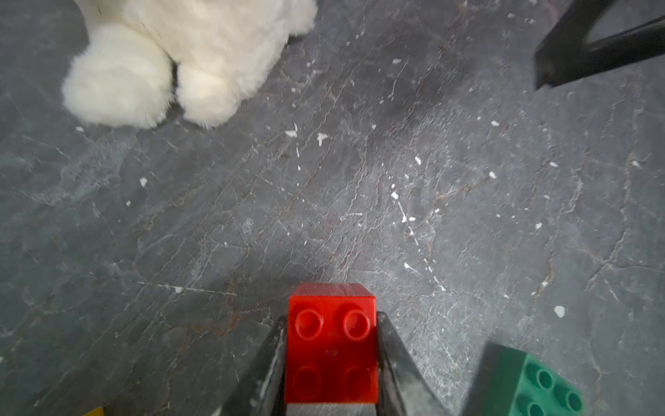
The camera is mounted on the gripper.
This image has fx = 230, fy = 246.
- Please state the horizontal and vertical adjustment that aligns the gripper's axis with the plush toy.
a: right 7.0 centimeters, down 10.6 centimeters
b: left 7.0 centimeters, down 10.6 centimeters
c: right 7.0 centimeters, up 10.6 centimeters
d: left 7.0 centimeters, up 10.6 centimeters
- d: left 7.0 centimeters, up 10.6 centimeters
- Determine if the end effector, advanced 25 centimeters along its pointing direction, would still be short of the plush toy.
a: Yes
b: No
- b: No
